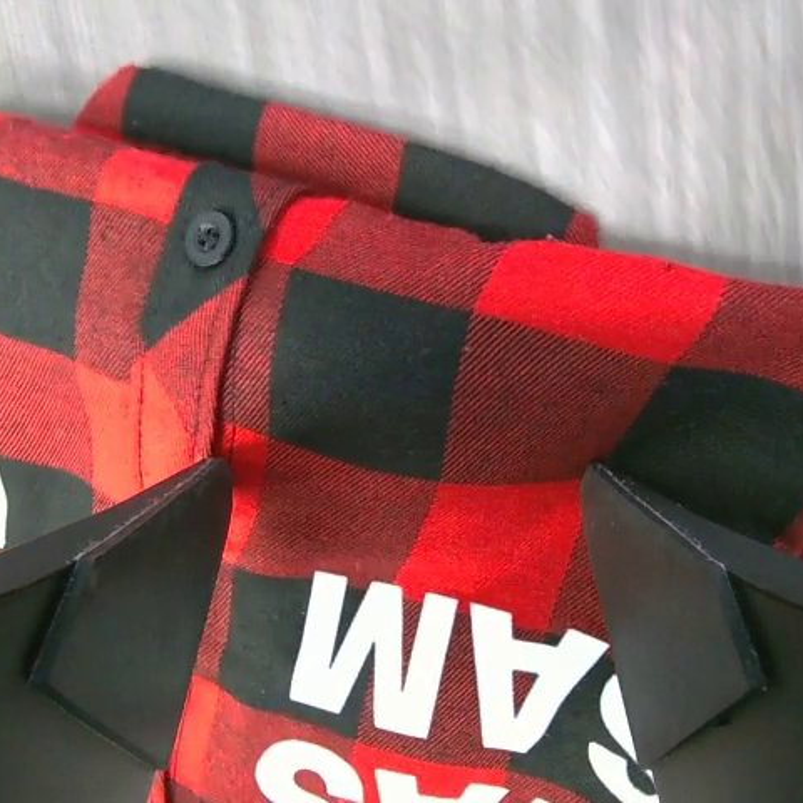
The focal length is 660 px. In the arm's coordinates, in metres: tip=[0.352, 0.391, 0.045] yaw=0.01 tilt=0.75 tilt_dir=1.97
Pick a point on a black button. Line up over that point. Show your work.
Black button: at (211, 236)
Going straight down, the gripper lands at: (401, 479)
Offset right in the image ≈ -0.038 m
Offset up in the image ≈ 0.053 m
Image right, in the arm's axes = (cos(yaw), sin(yaw)) = (cos(0.01), sin(0.01)) = (1.000, 0.010)
Image up, in the arm's axes = (-sin(yaw), cos(yaw)) = (-0.010, 1.000)
Move = offset right * image right + offset up * image up = -0.038 * (1.000, 0.010) + 0.053 * (-0.010, 1.000) = (-0.039, 0.053) m
New position = tip + move = (0.352, 0.391) + (-0.039, 0.053) = (0.313, 0.444) m
Length of the move = sqrt((-0.039)^2 + 0.053^2) = 0.066 m
Lined up to begin with (within 0.02 m)? 0.066 >= 0.02, so no
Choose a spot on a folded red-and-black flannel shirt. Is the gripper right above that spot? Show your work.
Folded red-and-black flannel shirt: at (378, 385)
Going straight down, the gripper lands at: (401, 479)
Offset right in the image ≈ -0.001 m
Offset up in the image ≈ 0.023 m
Image right, in the arm's axes = (cos(yaw), sin(yaw)) = (cos(0.01), sin(0.01)) = (1.000, 0.010)
Image up, in the arm's axes = (-sin(yaw), cos(yaw)) = (-0.010, 1.000)
Move = offset right * image right + offset up * image up = -0.001 * (1.000, 0.010) + 0.023 * (-0.010, 1.000) = (-0.001, 0.023) m
New position = tip + move = (0.352, 0.391) + (-0.001, 0.023) = (0.351, 0.414) m
Length of the move = sqrt((-0.001)^2 + 0.023^2) = 0.023 m
Lined up (within 0.02 m)? 0.023 >= 0.02, so no
